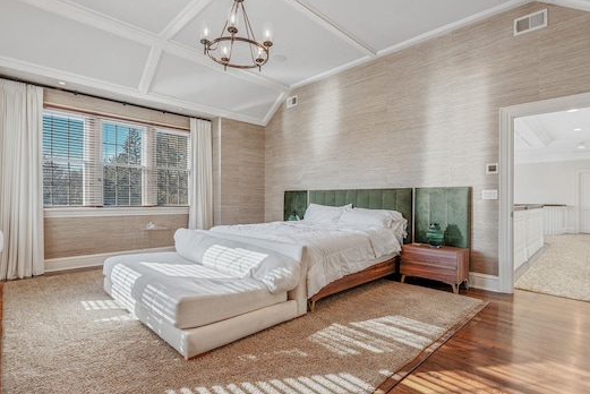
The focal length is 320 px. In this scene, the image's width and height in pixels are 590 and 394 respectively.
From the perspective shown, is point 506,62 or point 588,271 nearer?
point 506,62

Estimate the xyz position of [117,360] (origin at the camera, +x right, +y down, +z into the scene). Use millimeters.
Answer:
(-1188, 1098, 2136)

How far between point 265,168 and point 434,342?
509cm

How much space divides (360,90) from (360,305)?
3.47 meters

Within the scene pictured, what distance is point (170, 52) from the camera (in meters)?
4.56

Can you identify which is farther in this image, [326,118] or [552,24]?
[326,118]

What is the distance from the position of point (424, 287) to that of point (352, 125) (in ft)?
9.07

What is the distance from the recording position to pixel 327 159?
561 cm

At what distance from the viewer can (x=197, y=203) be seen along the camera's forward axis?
239 inches

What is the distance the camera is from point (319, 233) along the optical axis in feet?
12.0

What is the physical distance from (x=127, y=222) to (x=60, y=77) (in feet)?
7.61

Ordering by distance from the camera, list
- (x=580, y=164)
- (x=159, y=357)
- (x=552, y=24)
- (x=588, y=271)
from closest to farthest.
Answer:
(x=159, y=357) → (x=552, y=24) → (x=588, y=271) → (x=580, y=164)

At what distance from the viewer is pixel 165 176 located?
587 cm

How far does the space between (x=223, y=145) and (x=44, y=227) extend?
10.1 ft

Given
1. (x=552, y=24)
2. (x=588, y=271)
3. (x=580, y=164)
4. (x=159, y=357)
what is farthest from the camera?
(x=580, y=164)

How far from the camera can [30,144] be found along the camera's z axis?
4.43 m

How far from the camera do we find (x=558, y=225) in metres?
9.36

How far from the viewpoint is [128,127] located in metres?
5.48

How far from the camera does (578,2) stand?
314 cm

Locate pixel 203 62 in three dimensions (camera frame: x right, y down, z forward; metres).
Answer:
(-1.40, -2.06, 4.90)

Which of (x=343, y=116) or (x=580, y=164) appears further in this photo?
(x=580, y=164)

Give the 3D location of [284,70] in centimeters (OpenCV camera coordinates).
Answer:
(-17, -218, 548)

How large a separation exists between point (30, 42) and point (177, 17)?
70.2 inches
